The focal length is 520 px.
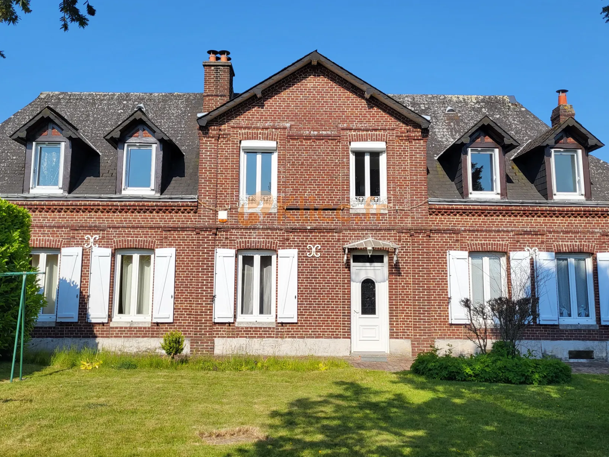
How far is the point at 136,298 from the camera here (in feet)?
44.1

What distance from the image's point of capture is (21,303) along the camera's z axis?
31.5ft

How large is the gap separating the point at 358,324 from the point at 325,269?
161 centimetres

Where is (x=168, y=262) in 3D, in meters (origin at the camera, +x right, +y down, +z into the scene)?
(-3.44, 0.86, 13.27)

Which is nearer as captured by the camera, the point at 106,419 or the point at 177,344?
the point at 106,419

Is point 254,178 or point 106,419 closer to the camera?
point 106,419

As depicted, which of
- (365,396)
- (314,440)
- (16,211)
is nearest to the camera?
(314,440)

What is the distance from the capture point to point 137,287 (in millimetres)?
13455

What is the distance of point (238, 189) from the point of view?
1339 centimetres

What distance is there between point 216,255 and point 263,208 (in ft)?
5.45

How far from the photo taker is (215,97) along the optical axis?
1491cm

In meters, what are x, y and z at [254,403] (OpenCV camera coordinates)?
(-0.77, 2.68, 8.09)

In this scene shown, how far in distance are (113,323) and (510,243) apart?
34.0 ft

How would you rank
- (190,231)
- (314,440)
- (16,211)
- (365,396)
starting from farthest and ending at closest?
(190,231), (16,211), (365,396), (314,440)

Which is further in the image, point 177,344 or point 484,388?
point 177,344

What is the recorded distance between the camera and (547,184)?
13.9 m

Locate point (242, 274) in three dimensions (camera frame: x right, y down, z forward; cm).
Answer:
(-158, 117, 1339)

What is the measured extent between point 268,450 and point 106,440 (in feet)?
6.21

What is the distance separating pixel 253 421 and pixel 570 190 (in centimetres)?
1127

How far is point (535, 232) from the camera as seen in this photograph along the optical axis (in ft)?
44.7

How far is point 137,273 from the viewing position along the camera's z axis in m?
13.5

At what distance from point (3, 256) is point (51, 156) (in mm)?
4250

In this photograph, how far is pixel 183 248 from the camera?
13.3 meters
